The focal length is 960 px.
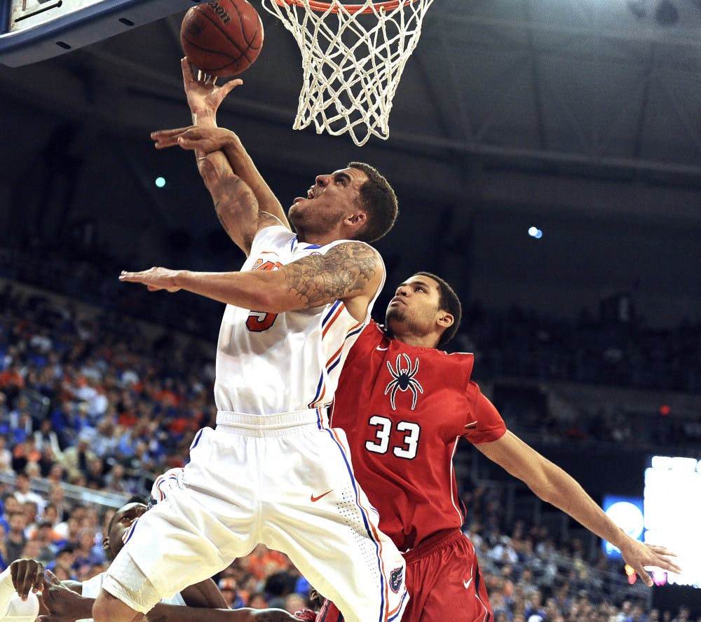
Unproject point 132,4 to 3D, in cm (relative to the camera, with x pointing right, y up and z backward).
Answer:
(-71, 99, -310)

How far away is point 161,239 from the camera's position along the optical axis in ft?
58.4

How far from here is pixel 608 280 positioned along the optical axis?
19.1 m

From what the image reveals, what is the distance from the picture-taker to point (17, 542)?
7.18 m

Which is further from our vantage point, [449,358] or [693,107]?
[693,107]

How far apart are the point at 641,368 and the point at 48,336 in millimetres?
10596

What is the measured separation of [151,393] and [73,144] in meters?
4.98

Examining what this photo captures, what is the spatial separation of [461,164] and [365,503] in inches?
578

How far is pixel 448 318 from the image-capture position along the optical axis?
12.7 feet

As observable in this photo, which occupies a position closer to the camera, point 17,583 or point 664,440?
point 17,583

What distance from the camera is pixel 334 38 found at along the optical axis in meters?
4.55

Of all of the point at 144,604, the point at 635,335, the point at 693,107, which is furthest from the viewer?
the point at 635,335

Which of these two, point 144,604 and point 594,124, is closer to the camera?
point 144,604

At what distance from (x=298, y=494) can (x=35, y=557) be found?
187 inches

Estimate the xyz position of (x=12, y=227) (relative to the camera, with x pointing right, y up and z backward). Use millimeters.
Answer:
(-5537, 1366, -15664)

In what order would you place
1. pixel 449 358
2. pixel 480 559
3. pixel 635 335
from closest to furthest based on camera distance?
pixel 449 358 < pixel 480 559 < pixel 635 335

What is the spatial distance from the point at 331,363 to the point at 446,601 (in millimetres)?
984

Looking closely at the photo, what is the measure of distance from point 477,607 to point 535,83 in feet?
43.4

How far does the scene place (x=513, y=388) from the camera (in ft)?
57.4

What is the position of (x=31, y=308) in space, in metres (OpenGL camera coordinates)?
(-4.58, 0.04, -13.74)

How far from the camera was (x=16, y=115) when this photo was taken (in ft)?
50.7

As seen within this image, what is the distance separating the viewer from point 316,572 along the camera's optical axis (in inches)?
112

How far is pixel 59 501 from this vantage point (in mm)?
8461
